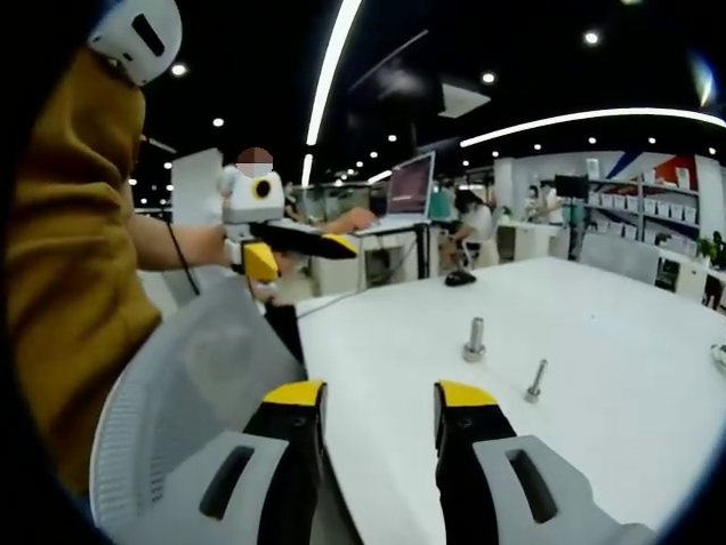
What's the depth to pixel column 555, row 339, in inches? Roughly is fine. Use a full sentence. Pixel column 555, row 339 has a depth from the camera of 13 in.
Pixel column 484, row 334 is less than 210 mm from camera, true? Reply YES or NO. NO.
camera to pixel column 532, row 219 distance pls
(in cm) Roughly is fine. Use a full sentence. The z-distance from the camera to pixel column 532, row 219 is 326 cm.
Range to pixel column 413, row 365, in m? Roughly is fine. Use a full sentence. Along the camera's viewing axis, pixel column 413, row 365 is 0.34 m out.
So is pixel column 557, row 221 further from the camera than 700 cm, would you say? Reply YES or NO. NO.
